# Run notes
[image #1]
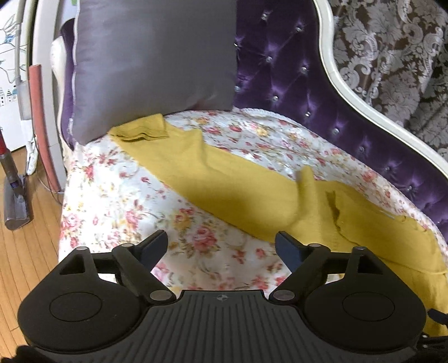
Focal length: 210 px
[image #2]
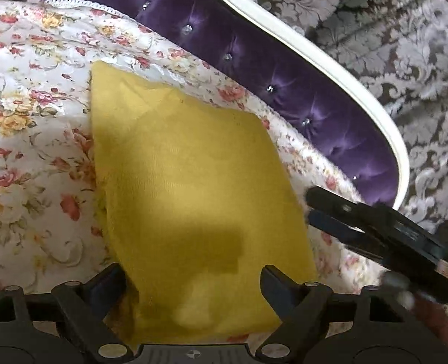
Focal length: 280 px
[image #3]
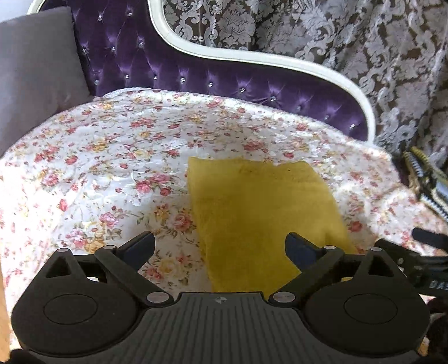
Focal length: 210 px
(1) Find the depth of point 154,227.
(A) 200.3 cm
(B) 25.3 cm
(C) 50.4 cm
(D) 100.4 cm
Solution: B
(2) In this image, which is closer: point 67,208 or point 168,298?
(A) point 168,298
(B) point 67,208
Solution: A
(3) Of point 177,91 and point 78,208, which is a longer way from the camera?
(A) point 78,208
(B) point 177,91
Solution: B
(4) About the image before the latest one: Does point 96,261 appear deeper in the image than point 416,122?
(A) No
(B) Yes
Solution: A
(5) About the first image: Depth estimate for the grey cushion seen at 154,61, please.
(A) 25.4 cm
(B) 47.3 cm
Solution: A
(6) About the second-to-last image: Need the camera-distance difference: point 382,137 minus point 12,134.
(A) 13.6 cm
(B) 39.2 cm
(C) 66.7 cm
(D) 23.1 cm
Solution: B
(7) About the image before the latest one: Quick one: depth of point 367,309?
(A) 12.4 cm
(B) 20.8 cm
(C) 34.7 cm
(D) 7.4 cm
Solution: D
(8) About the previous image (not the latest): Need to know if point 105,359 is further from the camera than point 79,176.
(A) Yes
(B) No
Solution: B
